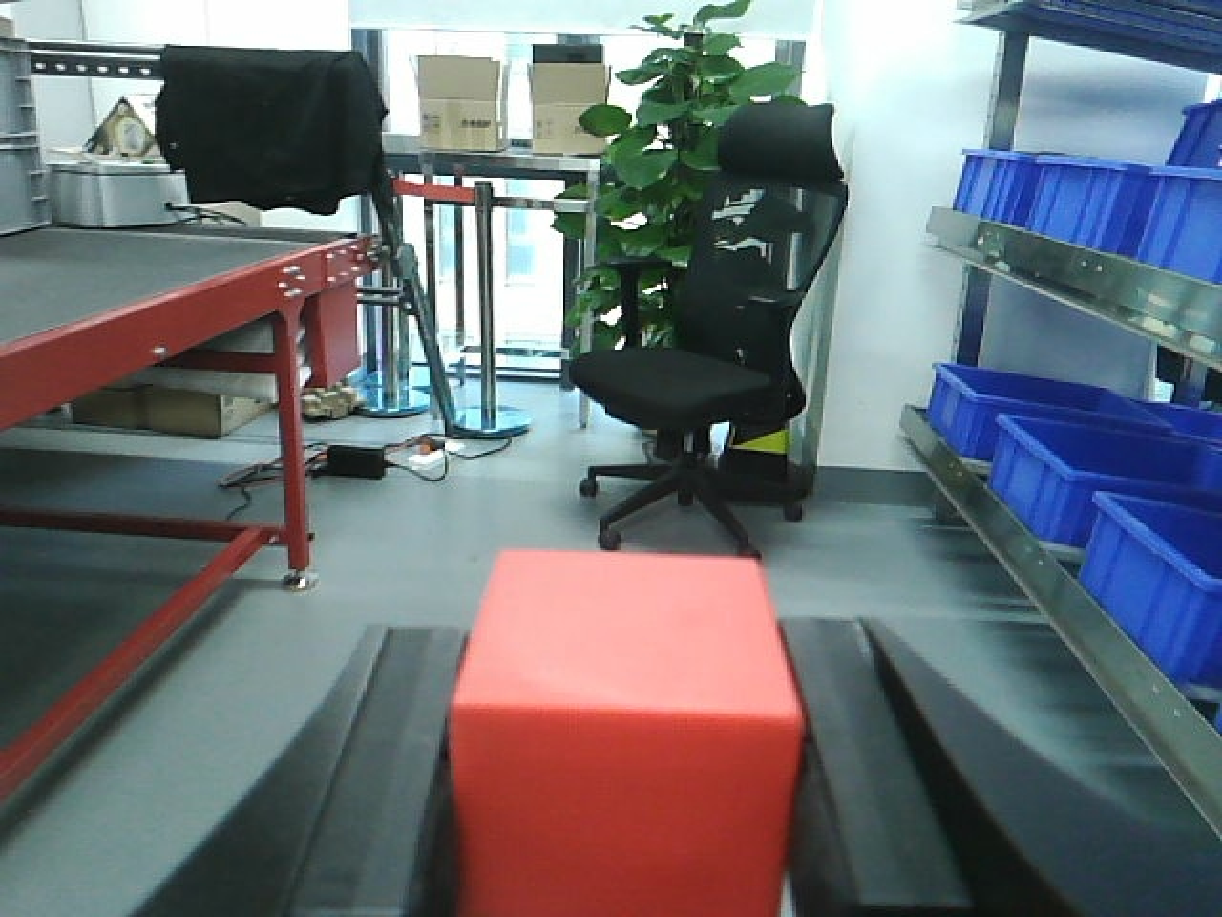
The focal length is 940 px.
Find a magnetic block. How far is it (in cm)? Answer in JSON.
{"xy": [625, 711], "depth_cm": 8.1}
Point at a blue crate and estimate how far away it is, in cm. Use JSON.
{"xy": [1051, 463], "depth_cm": 174.9}
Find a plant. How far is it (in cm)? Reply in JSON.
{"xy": [659, 157], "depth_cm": 287.6}
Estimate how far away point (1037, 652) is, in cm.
205.2
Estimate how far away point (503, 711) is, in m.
0.08
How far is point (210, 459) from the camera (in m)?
3.02
